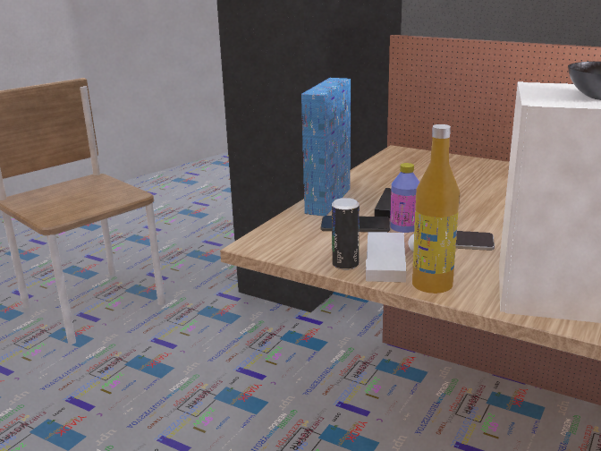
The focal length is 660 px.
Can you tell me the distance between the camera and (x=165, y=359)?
2312 mm

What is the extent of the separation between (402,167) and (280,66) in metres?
0.972

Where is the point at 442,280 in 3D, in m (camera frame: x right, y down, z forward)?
(0.257, 0.100, 1.180)

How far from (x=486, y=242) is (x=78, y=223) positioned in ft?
4.875

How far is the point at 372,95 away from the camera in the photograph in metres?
2.674

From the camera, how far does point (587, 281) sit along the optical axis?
3.469 ft

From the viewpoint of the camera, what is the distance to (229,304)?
264.5cm

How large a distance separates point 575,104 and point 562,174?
0.107m

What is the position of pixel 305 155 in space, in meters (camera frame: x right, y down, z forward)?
(0.011, -0.160, 1.497)

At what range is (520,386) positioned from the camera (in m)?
2.100

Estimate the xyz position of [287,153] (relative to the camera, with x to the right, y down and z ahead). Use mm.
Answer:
(-46, -257, 2351)

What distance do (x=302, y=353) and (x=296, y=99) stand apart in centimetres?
88.1

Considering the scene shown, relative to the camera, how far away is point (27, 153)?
99.19 inches

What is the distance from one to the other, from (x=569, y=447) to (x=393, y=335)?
69.3cm

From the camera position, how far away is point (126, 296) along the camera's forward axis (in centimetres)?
273.3

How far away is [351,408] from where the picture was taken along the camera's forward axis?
2032 millimetres

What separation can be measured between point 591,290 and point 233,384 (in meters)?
1.370

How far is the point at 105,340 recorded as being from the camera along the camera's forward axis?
7.991ft
